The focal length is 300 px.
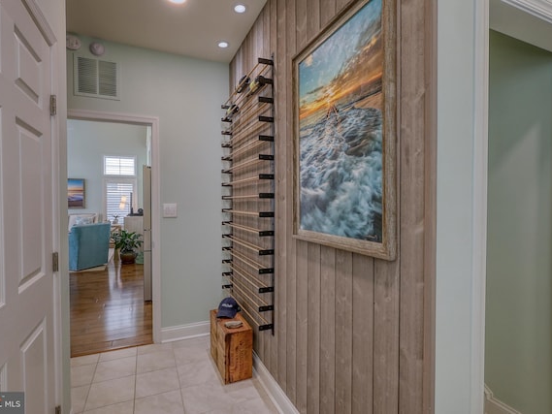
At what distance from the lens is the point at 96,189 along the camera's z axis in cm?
809

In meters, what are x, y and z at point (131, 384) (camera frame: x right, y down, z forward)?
(-1.11, 1.35, 2.24)

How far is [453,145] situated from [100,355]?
314cm

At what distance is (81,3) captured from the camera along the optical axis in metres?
2.17

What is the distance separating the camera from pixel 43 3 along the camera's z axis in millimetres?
1345

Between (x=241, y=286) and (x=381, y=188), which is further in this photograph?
(x=241, y=286)

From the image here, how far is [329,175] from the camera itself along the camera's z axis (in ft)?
4.78

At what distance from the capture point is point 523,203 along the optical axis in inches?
71.4

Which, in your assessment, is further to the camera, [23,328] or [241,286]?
[241,286]

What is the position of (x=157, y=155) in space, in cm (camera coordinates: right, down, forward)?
(-117, -51, 290)

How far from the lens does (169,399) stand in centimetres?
206

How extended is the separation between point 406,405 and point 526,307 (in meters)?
1.26

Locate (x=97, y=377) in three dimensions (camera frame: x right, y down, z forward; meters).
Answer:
(-1.42, 1.35, 2.31)

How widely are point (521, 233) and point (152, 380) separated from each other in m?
2.75

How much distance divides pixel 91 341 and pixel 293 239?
2.46 metres

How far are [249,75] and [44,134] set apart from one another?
57.4 inches

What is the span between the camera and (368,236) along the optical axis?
3.97 ft

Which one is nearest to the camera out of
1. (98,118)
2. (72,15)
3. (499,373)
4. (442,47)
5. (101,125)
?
(442,47)

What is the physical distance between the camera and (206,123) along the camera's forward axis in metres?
3.09

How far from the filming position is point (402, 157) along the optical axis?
1.09 metres

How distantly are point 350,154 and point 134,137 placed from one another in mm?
8614

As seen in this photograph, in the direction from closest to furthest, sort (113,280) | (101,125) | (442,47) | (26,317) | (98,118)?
(442,47)
(26,317)
(98,118)
(113,280)
(101,125)
